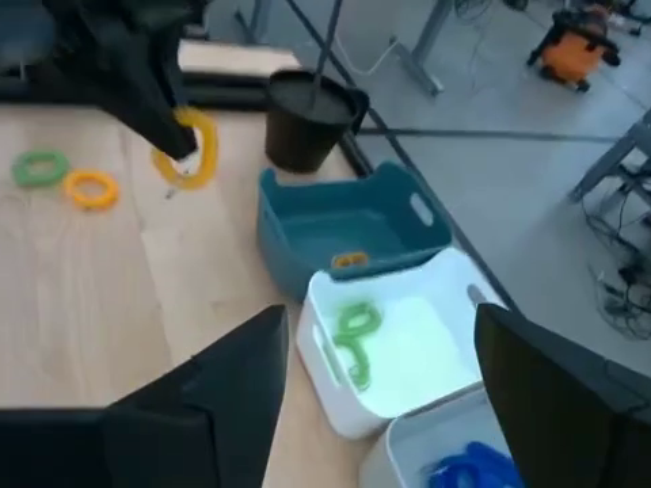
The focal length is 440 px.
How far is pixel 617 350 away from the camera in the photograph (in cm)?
182.4

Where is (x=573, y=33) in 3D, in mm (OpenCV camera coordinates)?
(1977, -1683, 3425)

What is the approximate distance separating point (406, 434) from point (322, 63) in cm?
41.6

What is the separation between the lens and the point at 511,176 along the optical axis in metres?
2.504

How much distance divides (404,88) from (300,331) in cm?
267.1

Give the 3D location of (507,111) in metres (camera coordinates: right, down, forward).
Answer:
(1.285, -0.929, 3.043)

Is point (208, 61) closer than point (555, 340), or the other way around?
point (555, 340)

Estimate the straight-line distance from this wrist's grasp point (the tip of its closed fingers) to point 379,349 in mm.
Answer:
349

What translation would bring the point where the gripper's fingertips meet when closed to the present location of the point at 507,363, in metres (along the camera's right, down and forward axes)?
(0.023, 0.005, -0.021)

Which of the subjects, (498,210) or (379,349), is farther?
(498,210)

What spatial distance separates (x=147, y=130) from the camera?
10.25 inches

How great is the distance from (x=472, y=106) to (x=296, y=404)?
9.700ft

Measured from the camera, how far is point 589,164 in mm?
2928

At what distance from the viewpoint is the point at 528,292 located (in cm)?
189.9

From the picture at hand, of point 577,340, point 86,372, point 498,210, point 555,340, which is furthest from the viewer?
point 498,210

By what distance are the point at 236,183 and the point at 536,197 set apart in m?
2.312

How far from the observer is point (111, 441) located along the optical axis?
0.038 m

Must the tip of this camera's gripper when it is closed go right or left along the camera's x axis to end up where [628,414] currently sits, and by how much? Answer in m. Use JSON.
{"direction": "right", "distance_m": 0.027}

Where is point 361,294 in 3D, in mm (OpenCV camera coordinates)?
(37, 52, 448)

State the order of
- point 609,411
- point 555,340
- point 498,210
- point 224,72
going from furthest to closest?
point 498,210
point 224,72
point 555,340
point 609,411

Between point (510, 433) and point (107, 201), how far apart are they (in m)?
0.465

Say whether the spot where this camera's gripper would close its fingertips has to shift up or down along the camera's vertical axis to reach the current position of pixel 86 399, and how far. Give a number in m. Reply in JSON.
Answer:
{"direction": "down", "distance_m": 0.100}

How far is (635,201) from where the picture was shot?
267.7cm

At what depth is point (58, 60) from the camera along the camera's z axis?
0.734 ft

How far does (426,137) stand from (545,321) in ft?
3.967

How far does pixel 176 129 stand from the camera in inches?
10.37

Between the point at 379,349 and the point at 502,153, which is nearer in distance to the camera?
the point at 379,349
